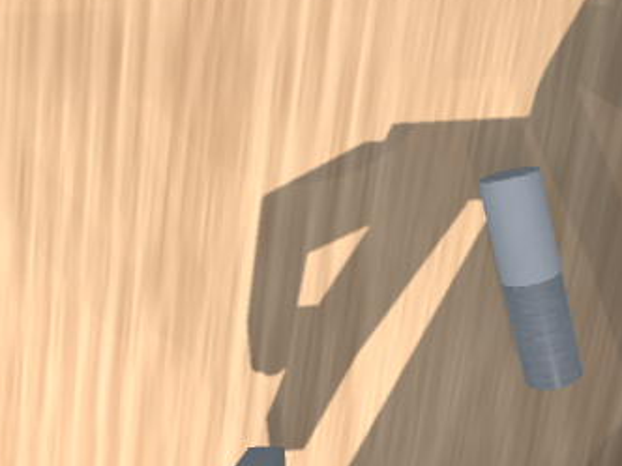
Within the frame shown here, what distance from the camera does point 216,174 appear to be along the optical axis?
146mm

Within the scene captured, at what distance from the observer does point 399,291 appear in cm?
14.3

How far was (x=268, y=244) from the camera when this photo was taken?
14.7 cm

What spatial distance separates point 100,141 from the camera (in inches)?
5.91

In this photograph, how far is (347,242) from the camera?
0.143m

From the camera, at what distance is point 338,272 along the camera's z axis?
14.5 cm

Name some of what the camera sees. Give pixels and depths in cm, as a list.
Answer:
- battery [531,277]: 12.1 cm
